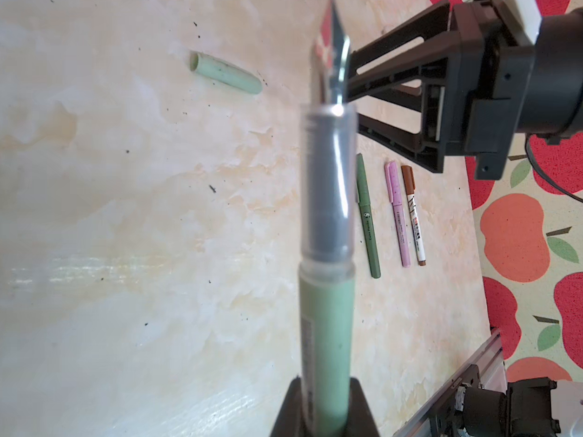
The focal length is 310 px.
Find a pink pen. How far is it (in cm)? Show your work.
Location: (396, 199)
Edge pixels: (390, 162), (405, 267)
Apparent span = √((405 - 390)² + (267 - 162)²) = 106 px
True span ≈ 13.6 cm
Depth = focal length · true span / apparent span = 310 · 13.6 / 106 = 39.8 cm
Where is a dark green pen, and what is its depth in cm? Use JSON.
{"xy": [365, 213], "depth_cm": 36.4}
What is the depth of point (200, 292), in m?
0.210
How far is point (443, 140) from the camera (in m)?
0.169
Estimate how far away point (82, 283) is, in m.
0.163
